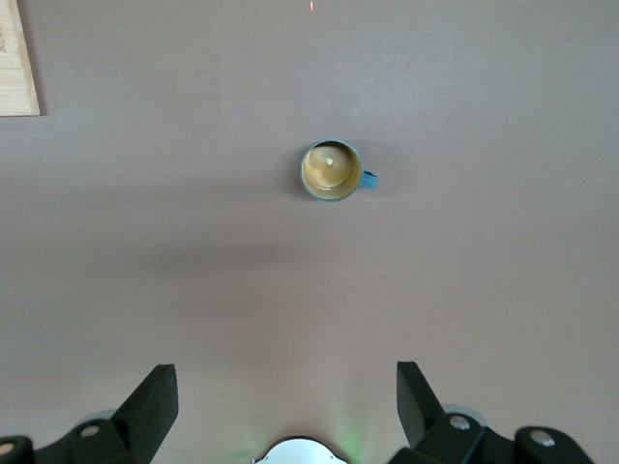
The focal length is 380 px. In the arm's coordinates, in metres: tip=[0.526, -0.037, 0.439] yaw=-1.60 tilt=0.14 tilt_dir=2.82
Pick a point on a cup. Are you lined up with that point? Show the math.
Cup: at (332, 169)
Going straight down, the gripper lands at: (313, 200)
Offset right in the picture ~ 0.030 m
Offset up in the picture ~ 0.049 m
Picture right, in the arm's axes = (cos(yaw), sin(yaw)) = (cos(-1.60), sin(-1.60)) = (-0.029, -1.000)
Picture up, in the arm's axes = (-sin(yaw), cos(yaw)) = (1.000, -0.029)
Move = offset right * picture right + offset up * picture up = 0.030 * (-0.029, -1.000) + 0.049 * (1.000, -0.029) = (0.048, -0.031) m
New position = tip + move = (0.526, -0.037) + (0.048, -0.031) = (0.574, -0.068) m
Length of the move = sqrt(0.048**2 + (-0.031)**2) = 0.057 m
Lined up (within 0.02 m)? 0.057 >= 0.02, so no
